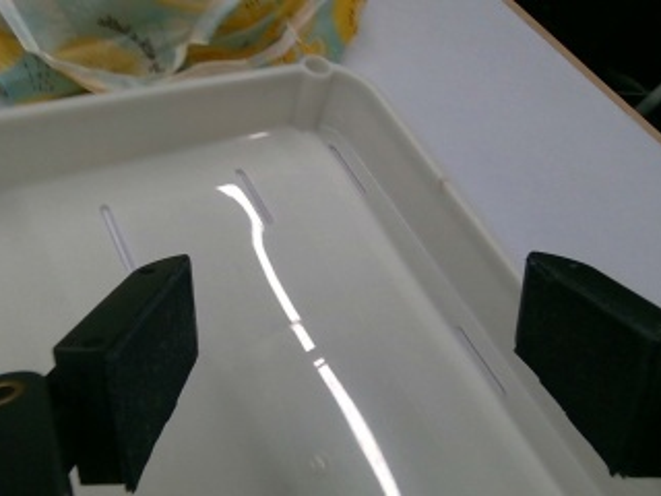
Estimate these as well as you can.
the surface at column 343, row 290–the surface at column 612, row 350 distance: 0.137 m
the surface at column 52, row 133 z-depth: 0.171 m
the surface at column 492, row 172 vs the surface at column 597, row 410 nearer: The surface at column 597, row 410
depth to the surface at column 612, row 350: 0.072 m
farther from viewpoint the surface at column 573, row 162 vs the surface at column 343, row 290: The surface at column 573, row 162
